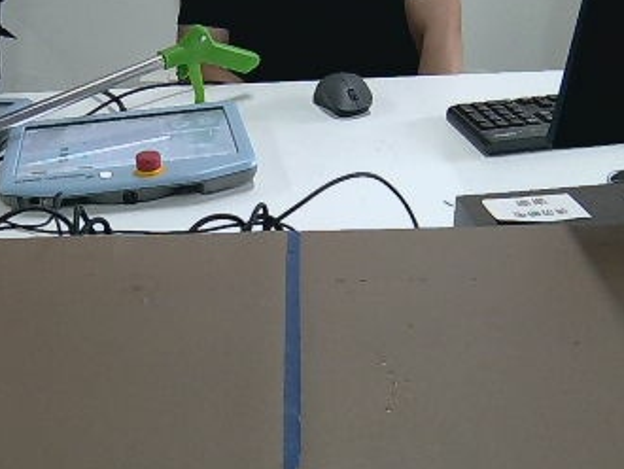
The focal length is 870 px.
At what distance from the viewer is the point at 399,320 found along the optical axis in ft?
1.907

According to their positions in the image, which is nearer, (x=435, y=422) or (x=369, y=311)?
(x=435, y=422)

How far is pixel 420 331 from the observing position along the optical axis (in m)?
0.568

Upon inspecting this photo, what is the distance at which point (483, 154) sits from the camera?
1085mm

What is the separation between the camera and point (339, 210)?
0.952 metres

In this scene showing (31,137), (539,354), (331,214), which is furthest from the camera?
(31,137)

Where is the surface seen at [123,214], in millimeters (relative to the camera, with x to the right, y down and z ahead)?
(-205, -22, 943)

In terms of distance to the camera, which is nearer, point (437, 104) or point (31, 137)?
point (31, 137)

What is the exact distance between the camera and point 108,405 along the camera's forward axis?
498mm

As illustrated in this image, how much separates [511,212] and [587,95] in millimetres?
122

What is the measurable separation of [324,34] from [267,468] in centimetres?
119.5

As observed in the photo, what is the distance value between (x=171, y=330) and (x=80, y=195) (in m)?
0.430

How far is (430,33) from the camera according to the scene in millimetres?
1506

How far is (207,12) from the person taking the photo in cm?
157.3

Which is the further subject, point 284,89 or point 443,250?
point 284,89

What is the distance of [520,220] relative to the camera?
78.2 cm

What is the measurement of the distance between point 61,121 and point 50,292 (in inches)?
22.20

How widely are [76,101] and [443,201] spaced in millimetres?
491

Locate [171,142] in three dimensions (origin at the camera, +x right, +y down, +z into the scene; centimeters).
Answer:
(-17.2, -11.2, 106.2)

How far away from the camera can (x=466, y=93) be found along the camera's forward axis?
4.191 ft

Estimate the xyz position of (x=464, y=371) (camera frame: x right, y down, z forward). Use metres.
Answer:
(0.090, 0.082, 0.532)

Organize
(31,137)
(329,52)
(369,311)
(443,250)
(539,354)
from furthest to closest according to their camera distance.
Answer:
(329,52)
(31,137)
(443,250)
(369,311)
(539,354)

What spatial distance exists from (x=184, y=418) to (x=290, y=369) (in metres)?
0.077
